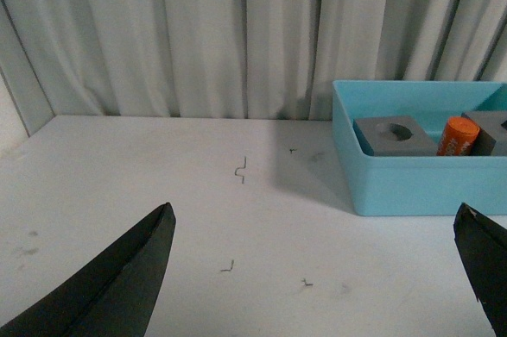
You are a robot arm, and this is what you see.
The axial distance from the jaws to the orange cylinder is 33cm.
To reach the orange cylinder, the hand has to go right.
